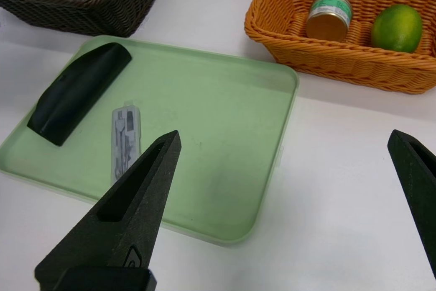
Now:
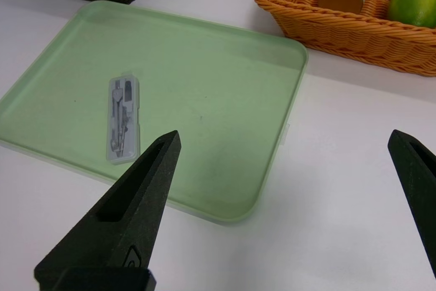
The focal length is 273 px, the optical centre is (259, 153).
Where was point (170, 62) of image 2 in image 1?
[169, 91]
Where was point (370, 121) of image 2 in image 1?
[360, 139]
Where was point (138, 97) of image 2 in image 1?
[139, 127]
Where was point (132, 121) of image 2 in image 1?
[135, 149]
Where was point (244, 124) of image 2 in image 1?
[241, 148]
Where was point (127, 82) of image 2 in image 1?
[129, 112]
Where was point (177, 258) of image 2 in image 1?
[181, 280]
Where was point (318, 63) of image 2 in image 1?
[309, 86]
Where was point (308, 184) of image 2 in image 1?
[304, 203]
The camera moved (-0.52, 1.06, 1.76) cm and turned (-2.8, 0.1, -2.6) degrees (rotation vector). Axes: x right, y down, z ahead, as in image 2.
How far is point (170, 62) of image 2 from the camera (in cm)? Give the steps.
Same point in image 1: (169, 91)
Lens distortion: small
Without the rotation = (169, 91) rotated by (2.8, -0.1, 2.6) degrees = (171, 73)
Disparity in y = 73 - 62 = 11 px
Pixels from centre = 73 - 153 = -80 px
Depth = (focal length · move down - pixels from centre · move ahead) / disparity = (273 · 1.06 - (-80) · 1.76) / 11 = (289.38 - (-140.8)) / 11 = 430.18 / 11 = 39.1 cm
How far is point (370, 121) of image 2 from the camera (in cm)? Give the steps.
Same point in image 1: (360, 139)
Lens distortion: small
Without the rotation = (360, 139) rotated by (2.8, -0.1, 2.6) degrees = (361, 130)
Disparity in x = 361 - 370 = -9 px, too small to triangulate
Depth ≈ 34.7 cm
